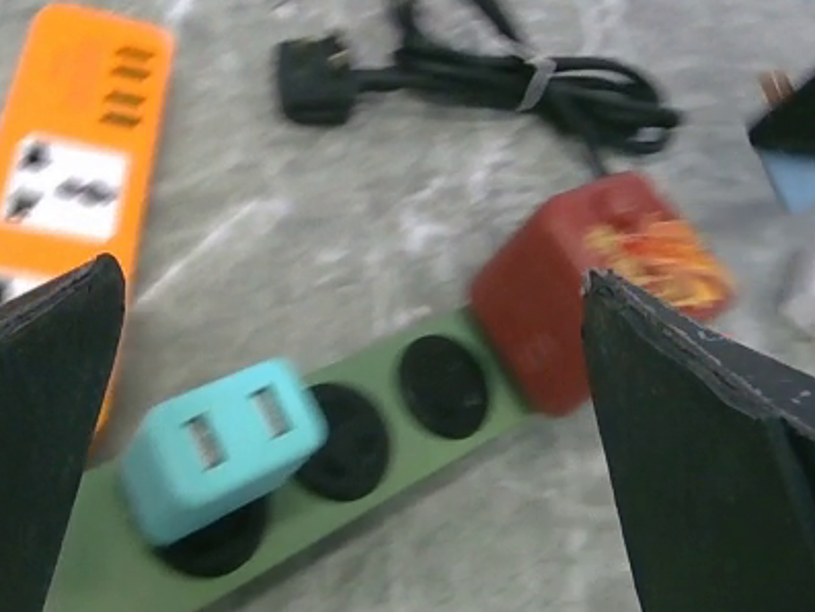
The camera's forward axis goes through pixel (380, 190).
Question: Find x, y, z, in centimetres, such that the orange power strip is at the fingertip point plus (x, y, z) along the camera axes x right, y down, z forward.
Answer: -9.6, -2.2, 11.0

